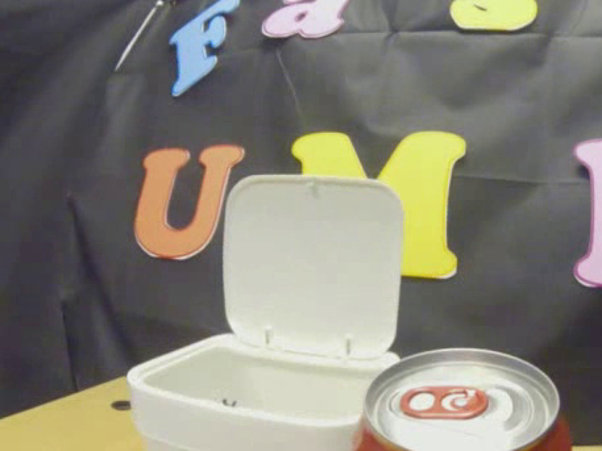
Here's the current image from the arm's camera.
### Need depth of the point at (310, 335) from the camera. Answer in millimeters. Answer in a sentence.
The point at (310, 335) appears at a camera distance of 434 mm.

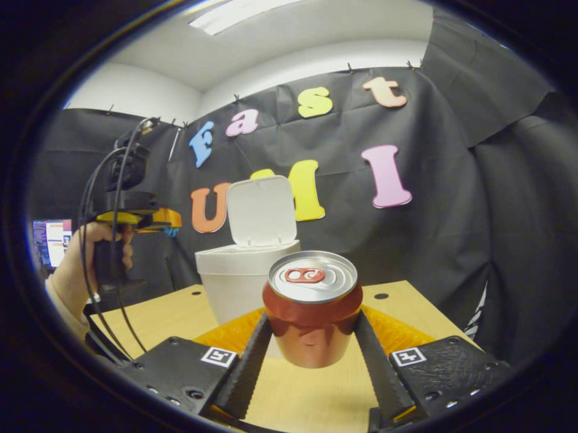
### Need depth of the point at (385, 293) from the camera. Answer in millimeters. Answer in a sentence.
The point at (385, 293) appears at a camera distance of 605 mm.

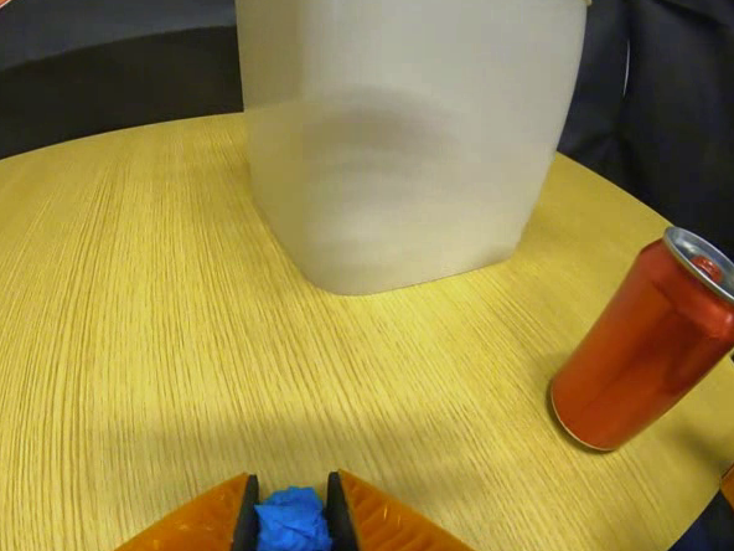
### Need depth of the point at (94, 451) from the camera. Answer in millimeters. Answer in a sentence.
The point at (94, 451) appears at a camera distance of 122 mm.

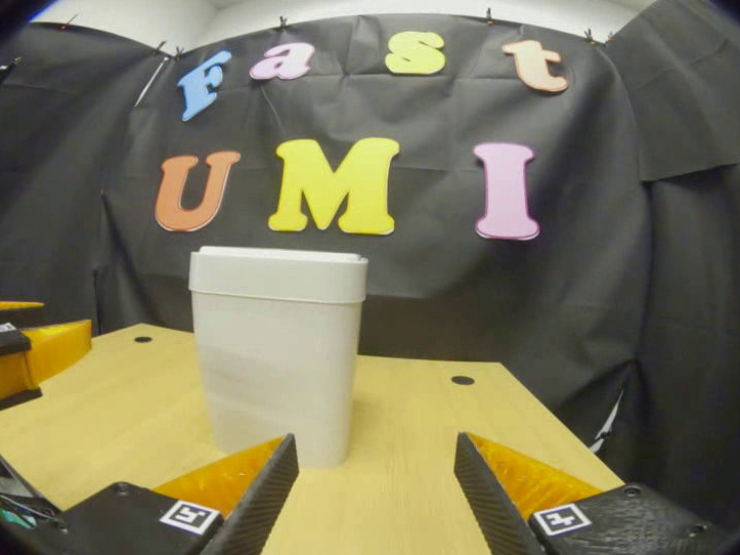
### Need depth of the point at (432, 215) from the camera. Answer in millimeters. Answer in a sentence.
The point at (432, 215) appears at a camera distance of 818 mm.

